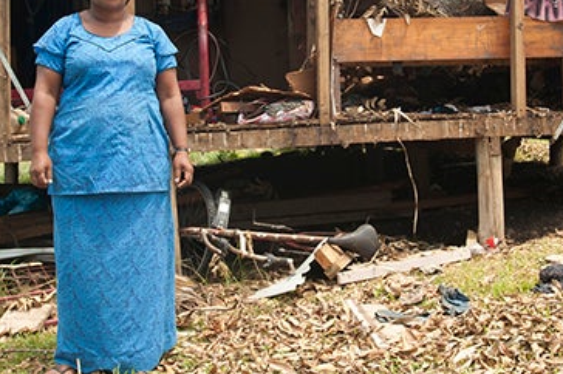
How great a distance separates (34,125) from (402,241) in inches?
138

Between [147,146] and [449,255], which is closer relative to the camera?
[147,146]

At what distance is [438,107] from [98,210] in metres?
3.33

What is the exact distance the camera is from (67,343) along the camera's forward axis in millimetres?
4228

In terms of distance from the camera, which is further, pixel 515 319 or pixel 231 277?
pixel 231 277

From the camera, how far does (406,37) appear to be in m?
6.14

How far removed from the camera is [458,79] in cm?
787

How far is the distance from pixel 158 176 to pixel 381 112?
8.48 feet

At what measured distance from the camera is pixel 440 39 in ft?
20.3

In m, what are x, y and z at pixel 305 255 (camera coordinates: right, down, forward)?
(0.18, 0.52, 6.42)

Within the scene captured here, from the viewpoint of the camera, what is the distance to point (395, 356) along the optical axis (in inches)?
170

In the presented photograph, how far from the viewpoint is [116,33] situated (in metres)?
4.04

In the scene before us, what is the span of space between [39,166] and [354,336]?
1943 mm

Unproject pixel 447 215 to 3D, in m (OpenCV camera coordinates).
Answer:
(1.59, 0.27, 8.04)

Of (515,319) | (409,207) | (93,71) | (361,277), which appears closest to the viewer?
(93,71)

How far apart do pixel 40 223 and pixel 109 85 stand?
11.7 feet

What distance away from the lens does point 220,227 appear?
635 cm

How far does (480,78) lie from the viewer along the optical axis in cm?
791

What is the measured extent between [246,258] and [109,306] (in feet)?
7.58

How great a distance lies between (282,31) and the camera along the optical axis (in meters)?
9.30

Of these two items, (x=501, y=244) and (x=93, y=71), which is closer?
(x=93, y=71)

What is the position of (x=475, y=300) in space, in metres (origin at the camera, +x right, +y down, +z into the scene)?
(1.19, 0.69, 5.17)

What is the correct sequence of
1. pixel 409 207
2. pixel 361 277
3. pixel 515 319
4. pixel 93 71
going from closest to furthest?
pixel 93 71
pixel 515 319
pixel 361 277
pixel 409 207
